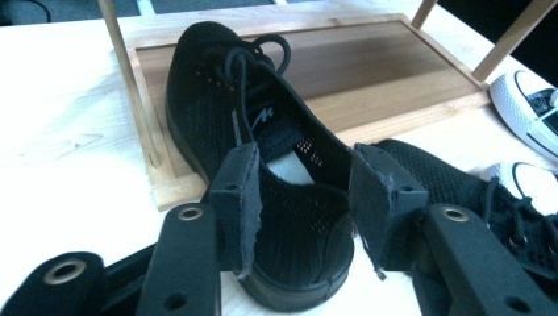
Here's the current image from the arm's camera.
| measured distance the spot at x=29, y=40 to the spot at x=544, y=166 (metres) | 0.617 |
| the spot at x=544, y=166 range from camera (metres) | 0.339 |
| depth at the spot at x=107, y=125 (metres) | 0.271 |
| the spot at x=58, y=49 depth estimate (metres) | 0.321 |
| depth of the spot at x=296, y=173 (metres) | 0.237 |
